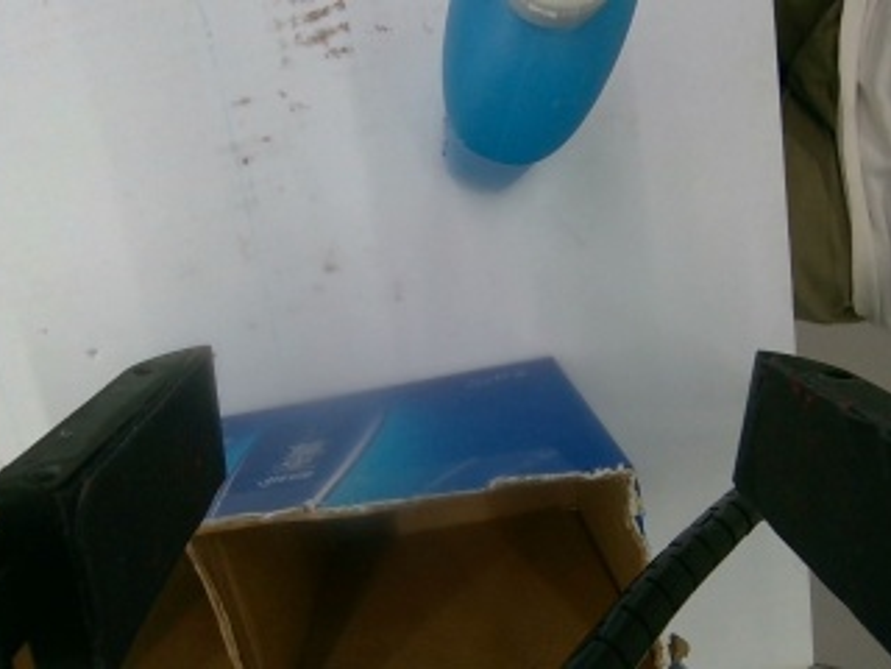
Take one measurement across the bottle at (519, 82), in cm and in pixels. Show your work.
Real size ~ 4.9 cm
Edge pixels: (444, 82), (605, 82)
Size in the image = 605 - 444 = 161 px
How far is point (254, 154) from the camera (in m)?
0.34
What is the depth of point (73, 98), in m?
0.34
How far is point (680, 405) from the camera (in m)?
0.36
